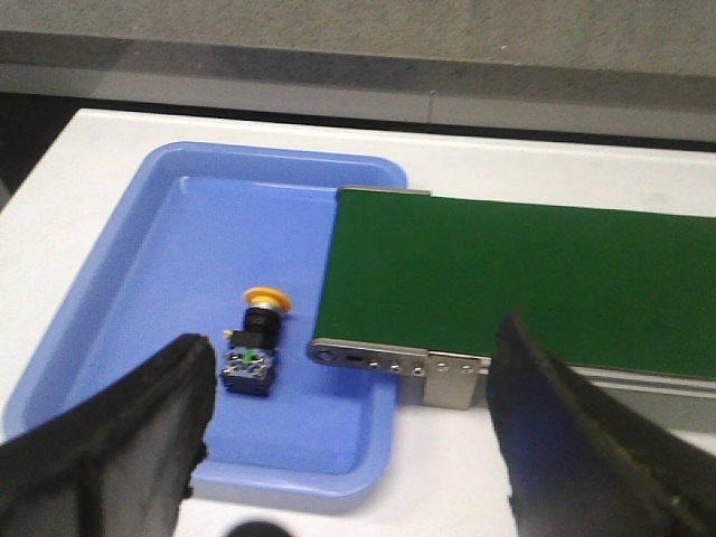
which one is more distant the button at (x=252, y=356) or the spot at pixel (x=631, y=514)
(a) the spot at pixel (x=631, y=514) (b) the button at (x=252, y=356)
(b)
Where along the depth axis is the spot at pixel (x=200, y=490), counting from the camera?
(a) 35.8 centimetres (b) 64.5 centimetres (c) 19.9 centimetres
(a)
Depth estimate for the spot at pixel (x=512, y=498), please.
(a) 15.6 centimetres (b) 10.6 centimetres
(b)
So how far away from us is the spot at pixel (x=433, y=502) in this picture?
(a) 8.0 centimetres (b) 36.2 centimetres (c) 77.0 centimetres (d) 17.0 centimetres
(b)
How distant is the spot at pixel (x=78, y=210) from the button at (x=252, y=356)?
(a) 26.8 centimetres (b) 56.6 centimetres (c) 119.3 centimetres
(a)
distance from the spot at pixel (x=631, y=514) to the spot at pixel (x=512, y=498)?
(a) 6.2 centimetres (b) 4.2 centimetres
(b)
